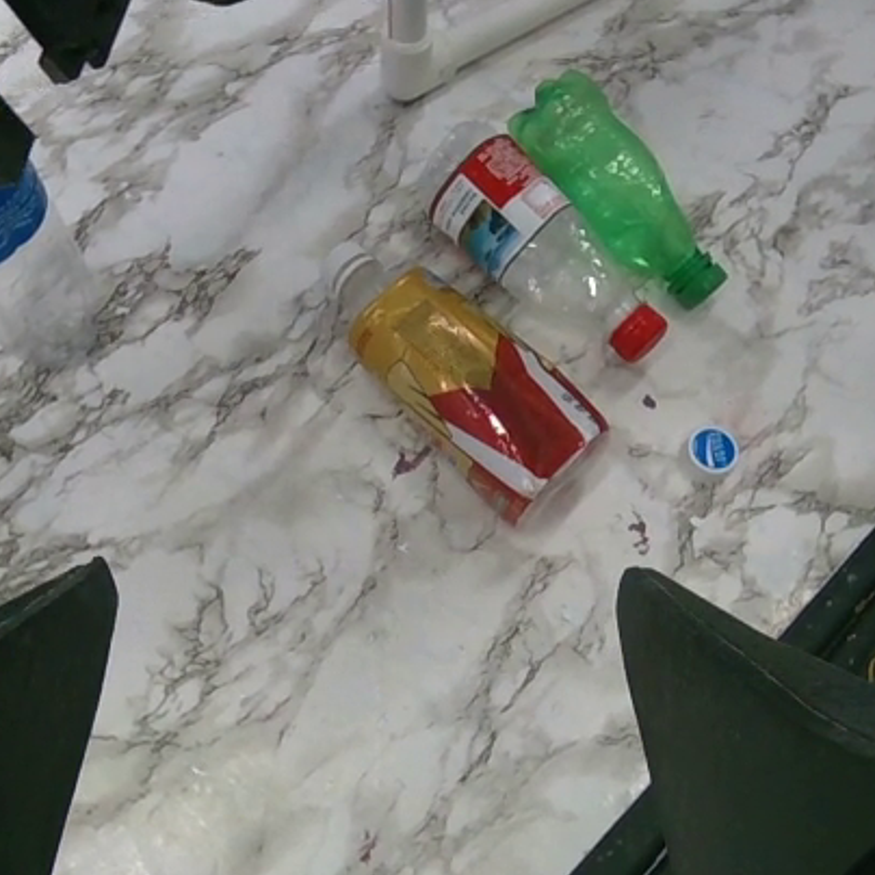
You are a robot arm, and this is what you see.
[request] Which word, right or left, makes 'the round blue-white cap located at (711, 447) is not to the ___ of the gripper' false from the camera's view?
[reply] right
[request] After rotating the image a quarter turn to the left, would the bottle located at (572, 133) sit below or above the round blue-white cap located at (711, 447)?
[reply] below
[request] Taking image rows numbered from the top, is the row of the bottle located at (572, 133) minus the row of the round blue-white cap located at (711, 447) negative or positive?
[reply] negative
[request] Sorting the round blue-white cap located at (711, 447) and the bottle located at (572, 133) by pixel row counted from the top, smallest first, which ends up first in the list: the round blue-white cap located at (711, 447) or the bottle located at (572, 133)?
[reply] the bottle
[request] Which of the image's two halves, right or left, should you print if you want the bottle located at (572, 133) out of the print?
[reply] left
